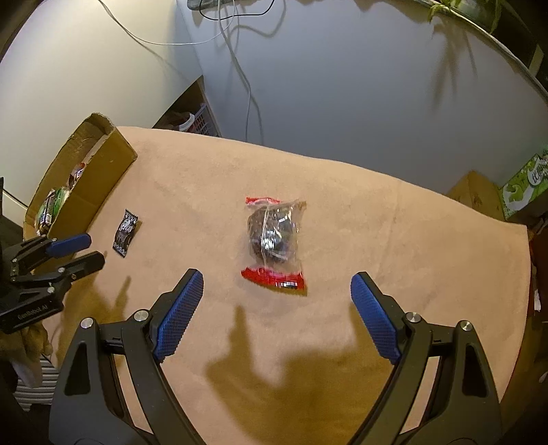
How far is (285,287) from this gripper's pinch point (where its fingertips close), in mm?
29

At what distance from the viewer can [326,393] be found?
0.411 ft

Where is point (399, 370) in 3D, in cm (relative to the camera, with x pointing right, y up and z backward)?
(3.9, -4.9, -4.5)

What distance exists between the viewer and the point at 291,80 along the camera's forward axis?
19.81 inches

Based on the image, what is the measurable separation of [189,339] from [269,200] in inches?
5.91

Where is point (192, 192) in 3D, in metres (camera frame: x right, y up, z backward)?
(-0.089, 0.026, -0.213)

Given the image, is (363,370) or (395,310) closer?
(395,310)

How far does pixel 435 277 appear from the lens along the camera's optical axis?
0.15 m

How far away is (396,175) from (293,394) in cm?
74.3

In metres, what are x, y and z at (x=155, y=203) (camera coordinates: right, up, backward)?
(-0.137, 0.014, -0.213)

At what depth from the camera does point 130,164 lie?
0.25 m

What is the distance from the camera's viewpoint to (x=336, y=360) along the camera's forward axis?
137mm

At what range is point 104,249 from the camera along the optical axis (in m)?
0.20

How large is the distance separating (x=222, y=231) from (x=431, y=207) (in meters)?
0.22

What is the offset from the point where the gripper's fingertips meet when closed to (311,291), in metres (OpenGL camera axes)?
(0.029, -0.026, -0.035)

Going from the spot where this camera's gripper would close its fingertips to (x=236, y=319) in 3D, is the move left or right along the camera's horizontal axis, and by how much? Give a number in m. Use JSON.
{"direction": "left", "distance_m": 0.034}

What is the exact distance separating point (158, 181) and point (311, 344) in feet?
0.78

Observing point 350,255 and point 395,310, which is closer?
point 395,310

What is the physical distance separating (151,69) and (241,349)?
619mm

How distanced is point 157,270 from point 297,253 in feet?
0.46

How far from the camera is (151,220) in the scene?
0.673ft

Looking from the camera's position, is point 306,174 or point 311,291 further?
point 306,174

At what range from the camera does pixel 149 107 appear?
438mm

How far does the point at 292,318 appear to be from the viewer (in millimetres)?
157

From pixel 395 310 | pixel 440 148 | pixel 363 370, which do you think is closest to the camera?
pixel 395 310

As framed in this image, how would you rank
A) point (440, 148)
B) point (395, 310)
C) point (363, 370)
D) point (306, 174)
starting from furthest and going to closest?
1. point (440, 148)
2. point (306, 174)
3. point (363, 370)
4. point (395, 310)

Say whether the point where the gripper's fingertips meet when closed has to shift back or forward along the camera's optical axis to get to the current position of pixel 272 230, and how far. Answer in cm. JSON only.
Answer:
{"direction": "forward", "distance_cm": 3.2}
